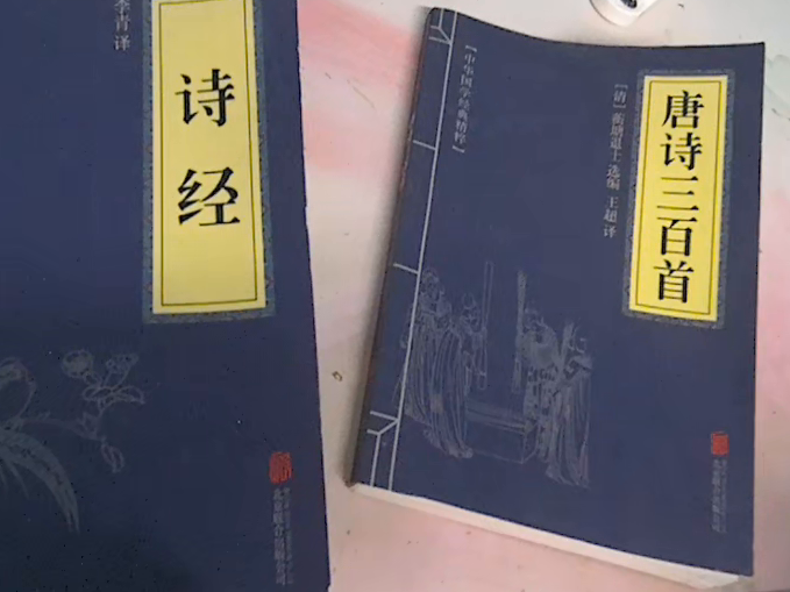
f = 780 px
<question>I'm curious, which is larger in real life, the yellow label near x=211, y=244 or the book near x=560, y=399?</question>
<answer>book</answer>
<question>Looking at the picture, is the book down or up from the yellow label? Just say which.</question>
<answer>down</answer>
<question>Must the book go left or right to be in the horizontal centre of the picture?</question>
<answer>left</answer>
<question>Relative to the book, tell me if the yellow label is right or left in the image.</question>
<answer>left</answer>
